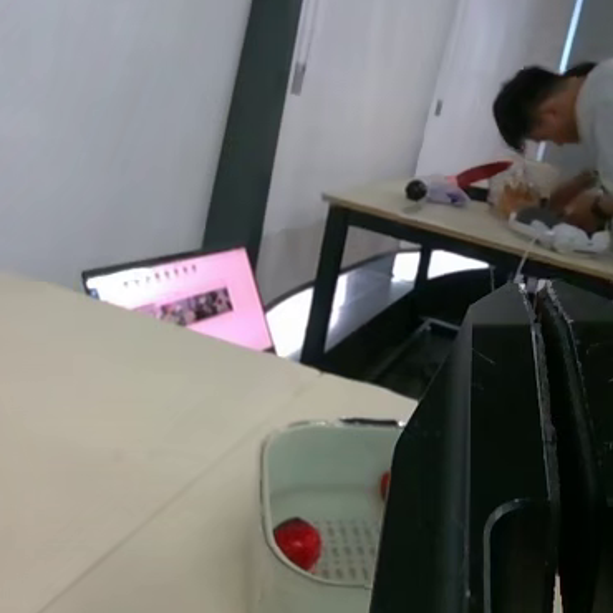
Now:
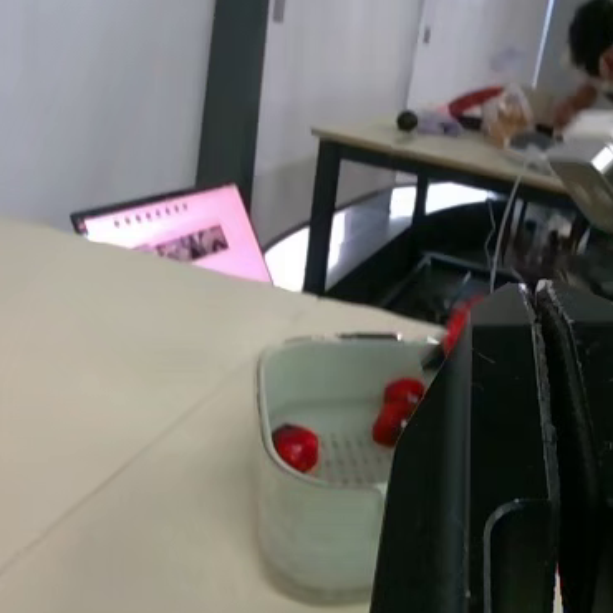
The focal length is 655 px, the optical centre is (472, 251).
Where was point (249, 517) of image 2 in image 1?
[241, 607]
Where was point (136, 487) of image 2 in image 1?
[129, 570]
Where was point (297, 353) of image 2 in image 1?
[300, 437]
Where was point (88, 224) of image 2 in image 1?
[97, 283]
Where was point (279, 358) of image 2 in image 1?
[282, 443]
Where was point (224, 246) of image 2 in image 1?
[228, 307]
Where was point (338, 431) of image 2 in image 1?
[335, 518]
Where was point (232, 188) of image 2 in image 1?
[241, 251]
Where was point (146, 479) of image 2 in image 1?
[140, 561]
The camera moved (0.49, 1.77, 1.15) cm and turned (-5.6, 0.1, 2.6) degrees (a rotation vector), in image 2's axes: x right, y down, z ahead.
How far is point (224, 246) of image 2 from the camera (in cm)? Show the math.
In image 1: (228, 307)
Lens distortion: small
Without the rotation = (228, 307) rotated by (5.6, -0.1, -2.6) degrees = (229, 254)
Shift in y = 254 - 246 = 8 px, too small to triangulate
Estimated depth ≈ 101.7 cm
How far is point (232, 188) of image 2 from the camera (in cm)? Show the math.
In image 1: (241, 251)
Lens distortion: small
Without the rotation = (241, 251) rotated by (5.6, -0.1, -2.6) degrees = (238, 197)
Shift in y = 197 - 188 = 9 px, too small to triangulate
Estimated depth ≈ 107.5 cm
